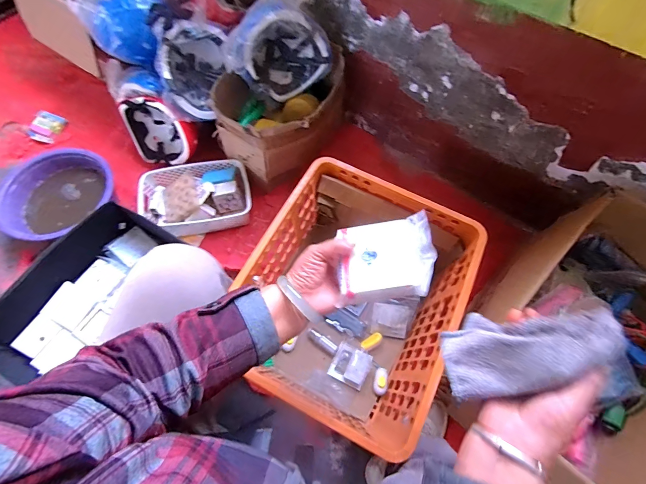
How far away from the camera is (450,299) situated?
24.71 inches

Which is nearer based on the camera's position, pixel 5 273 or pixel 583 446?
pixel 583 446

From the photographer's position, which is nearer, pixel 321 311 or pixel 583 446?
pixel 321 311

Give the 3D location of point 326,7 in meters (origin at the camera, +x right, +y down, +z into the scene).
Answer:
(0.010, -0.624, 0.839)

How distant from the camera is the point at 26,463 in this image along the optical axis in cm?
16.0

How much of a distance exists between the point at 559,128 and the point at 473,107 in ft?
0.629

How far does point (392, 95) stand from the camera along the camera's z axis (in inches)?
35.81

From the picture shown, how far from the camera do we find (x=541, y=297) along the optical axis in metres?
0.640

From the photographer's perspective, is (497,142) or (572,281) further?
(497,142)

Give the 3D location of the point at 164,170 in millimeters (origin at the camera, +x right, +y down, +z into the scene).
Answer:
(-472, -212, 937)

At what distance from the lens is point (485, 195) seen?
955 mm

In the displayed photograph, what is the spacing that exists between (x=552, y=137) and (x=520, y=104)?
109mm

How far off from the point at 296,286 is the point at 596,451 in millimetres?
728

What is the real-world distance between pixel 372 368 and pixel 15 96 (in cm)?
154.3

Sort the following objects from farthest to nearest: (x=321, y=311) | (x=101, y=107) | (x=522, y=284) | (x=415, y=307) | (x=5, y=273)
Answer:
1. (x=101, y=107)
2. (x=5, y=273)
3. (x=415, y=307)
4. (x=522, y=284)
5. (x=321, y=311)

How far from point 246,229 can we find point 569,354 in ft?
2.662

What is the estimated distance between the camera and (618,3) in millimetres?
512

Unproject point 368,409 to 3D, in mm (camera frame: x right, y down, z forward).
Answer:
(107, 395, 742)

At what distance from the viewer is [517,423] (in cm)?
28.9

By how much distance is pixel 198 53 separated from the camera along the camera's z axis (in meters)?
0.886

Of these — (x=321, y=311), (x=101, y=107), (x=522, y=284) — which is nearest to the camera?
(x=321, y=311)

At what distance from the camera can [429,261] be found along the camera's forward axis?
14.28 inches

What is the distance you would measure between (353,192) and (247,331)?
495 mm
